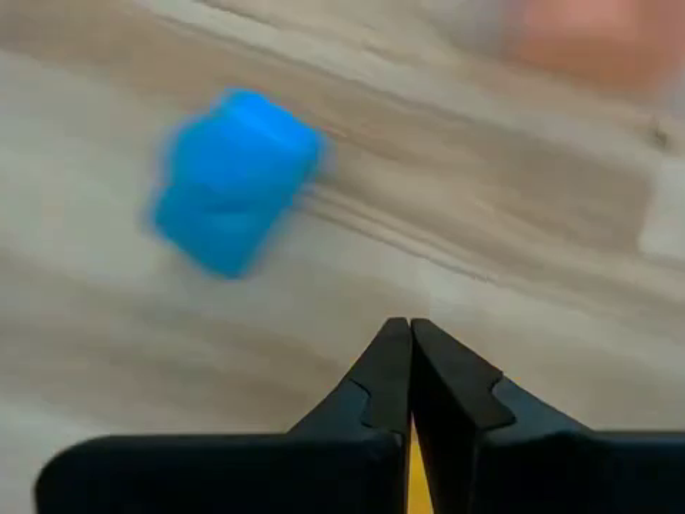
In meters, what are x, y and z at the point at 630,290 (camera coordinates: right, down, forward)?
(0.120, 0.014, 0.186)

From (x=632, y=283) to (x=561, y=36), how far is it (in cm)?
11.0

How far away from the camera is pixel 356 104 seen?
193 millimetres

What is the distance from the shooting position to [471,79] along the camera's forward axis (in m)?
0.193

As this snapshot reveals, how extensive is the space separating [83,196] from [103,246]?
0.022 m

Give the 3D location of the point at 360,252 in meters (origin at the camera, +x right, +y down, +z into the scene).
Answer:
(0.008, -0.002, 0.189)

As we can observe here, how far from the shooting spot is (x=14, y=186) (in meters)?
0.193

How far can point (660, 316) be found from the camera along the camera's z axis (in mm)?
185

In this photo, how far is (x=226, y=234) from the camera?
0.507 ft

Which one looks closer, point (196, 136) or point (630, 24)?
point (196, 136)

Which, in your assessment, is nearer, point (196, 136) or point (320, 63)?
point (196, 136)

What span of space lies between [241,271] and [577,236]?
0.136m

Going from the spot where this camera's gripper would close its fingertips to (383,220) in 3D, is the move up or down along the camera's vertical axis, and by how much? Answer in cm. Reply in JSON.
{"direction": "up", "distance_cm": 3.3}

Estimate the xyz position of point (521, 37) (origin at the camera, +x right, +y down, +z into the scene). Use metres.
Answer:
(0.077, -0.094, 0.194)

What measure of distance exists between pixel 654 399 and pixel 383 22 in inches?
7.63

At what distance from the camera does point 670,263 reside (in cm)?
18.7

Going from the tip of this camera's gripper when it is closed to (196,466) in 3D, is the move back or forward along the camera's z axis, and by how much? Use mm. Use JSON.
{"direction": "back", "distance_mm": 72}

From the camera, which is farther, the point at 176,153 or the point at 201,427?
the point at 201,427

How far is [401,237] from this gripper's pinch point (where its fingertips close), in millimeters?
86

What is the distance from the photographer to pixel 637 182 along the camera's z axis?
189 mm

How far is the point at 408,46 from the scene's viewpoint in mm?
195

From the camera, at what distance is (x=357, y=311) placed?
7.39 inches

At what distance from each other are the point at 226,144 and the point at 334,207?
0.059 m

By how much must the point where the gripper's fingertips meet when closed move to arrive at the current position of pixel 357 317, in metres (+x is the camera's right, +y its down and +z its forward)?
(-0.011, 0.006, 0.079)

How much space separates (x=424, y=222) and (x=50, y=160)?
0.154 meters
